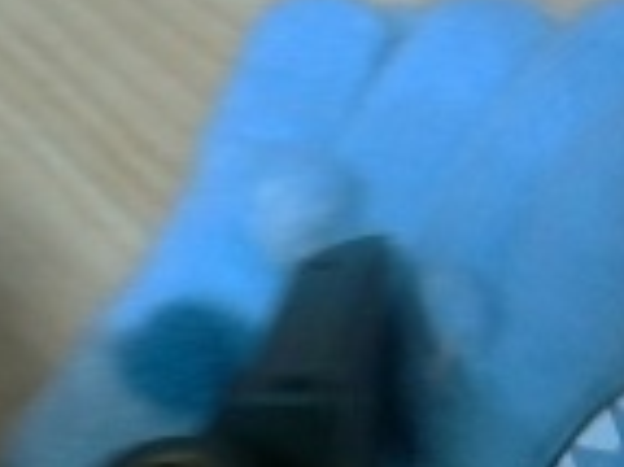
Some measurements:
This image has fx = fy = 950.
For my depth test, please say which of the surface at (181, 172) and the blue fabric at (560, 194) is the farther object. It's the surface at (181, 172).
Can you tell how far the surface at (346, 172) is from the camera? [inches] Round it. The surface at (346, 172) sits about 4 in away.
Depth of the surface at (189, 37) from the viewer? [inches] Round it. Somewhere near 6 in.
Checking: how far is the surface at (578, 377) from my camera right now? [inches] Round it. I'd say 3 in.
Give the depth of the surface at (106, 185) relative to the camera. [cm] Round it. The depth is 14 cm.
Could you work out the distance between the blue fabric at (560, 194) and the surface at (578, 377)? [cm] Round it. Best guess: 2 cm.
